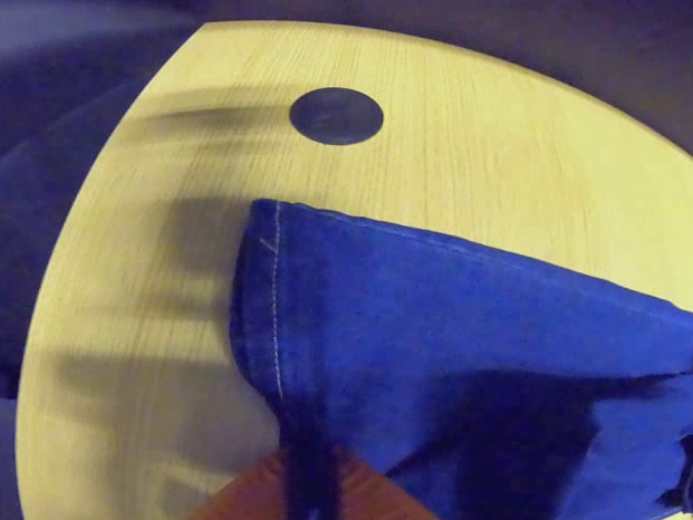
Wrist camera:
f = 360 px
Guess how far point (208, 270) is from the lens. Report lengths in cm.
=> Approximately 16.0 cm.
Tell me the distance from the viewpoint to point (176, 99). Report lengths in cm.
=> Approximately 19.9 cm.
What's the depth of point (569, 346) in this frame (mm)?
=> Approximately 153 mm.
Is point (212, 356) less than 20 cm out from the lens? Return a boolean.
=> True
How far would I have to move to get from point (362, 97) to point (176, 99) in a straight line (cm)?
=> Approximately 12.2 cm.
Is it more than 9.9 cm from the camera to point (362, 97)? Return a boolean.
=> True
